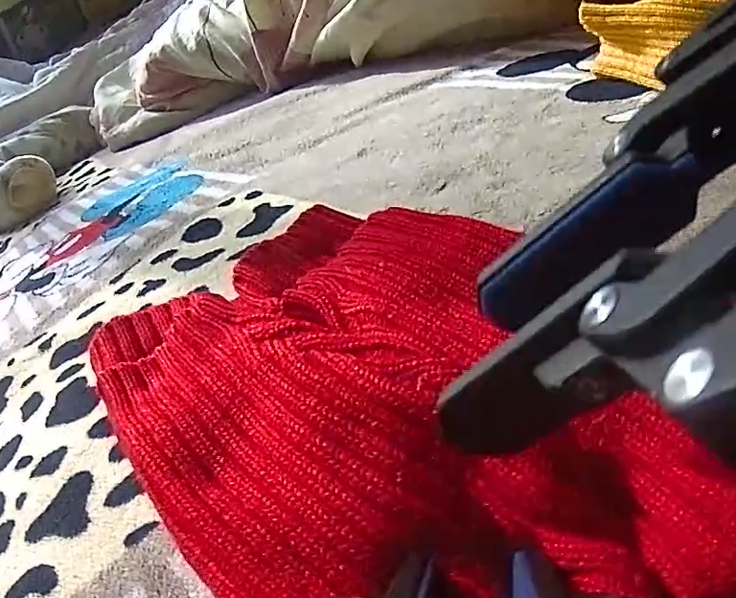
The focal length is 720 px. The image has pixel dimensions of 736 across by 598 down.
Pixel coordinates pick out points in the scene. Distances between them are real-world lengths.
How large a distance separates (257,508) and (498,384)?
3.48 inches

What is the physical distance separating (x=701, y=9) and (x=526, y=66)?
18.4 cm

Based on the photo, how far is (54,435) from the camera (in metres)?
0.329

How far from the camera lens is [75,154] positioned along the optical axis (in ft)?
3.334

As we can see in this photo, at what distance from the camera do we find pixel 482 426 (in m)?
0.124

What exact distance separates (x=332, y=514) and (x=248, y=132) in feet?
1.807

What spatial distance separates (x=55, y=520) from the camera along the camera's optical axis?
0.272 meters

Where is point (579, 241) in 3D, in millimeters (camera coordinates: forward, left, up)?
(142, -43, 13)

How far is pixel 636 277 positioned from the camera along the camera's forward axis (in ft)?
0.321

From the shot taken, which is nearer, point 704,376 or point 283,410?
point 704,376

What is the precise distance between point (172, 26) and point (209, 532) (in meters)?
0.836

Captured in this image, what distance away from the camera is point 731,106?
0.121m

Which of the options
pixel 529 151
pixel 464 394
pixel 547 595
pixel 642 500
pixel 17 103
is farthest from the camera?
pixel 17 103

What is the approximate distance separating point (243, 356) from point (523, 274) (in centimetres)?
11.3

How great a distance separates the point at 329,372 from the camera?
0.204m

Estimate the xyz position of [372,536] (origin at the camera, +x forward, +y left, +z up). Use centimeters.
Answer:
(15.9, 0.0, -5.4)

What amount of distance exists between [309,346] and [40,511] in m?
0.160

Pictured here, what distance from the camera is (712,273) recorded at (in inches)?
3.11

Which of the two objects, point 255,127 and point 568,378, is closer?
point 568,378

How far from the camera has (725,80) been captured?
0.118 m

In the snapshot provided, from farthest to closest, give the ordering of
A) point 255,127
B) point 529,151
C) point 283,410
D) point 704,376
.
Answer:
point 255,127, point 529,151, point 283,410, point 704,376

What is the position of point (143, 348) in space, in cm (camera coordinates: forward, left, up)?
(28.9, 9.5, -1.8)
